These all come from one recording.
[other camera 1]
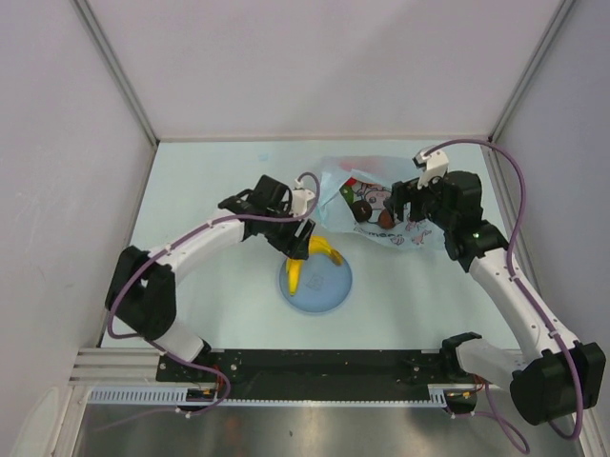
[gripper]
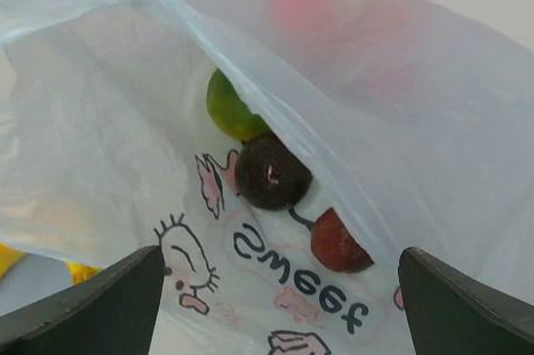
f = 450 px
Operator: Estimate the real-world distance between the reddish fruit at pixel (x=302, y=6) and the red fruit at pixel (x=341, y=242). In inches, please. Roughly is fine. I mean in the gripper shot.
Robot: 10
